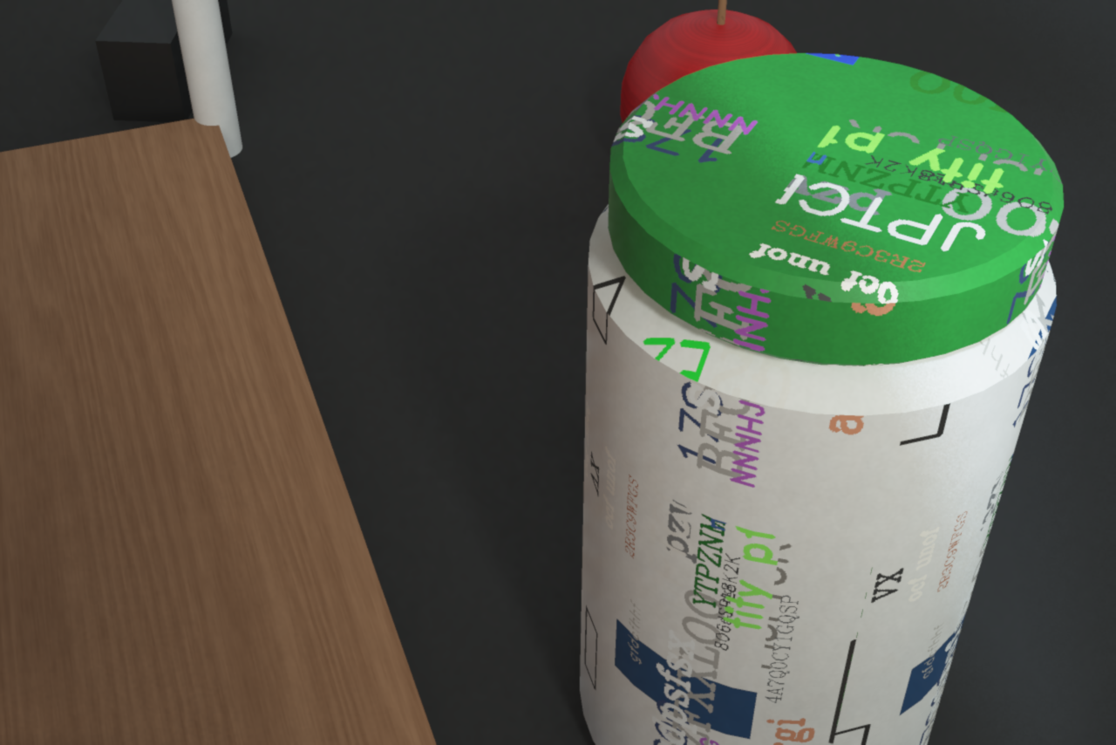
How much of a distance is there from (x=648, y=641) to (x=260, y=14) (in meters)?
0.383

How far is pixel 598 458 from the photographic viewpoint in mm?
243

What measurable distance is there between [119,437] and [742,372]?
0.664 feet

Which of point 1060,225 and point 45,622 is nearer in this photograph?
point 45,622

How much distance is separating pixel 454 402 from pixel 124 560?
10.0cm

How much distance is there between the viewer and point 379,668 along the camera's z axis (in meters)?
0.299

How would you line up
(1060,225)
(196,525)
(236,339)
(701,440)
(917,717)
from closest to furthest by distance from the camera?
(701,440), (917,717), (196,525), (236,339), (1060,225)

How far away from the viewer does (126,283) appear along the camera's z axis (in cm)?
40.2

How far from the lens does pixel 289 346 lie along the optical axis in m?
0.380

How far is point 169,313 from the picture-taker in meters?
0.391

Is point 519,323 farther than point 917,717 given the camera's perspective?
Yes

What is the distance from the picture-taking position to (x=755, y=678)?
0.243m

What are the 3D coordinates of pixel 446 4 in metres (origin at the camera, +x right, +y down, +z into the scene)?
(-0.045, -0.147, 0.563)

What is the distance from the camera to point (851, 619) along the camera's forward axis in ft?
0.762

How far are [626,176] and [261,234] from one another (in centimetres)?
25.3

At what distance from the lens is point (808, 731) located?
0.252m

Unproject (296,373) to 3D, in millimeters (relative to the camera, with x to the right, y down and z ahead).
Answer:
(-69, 0, 372)
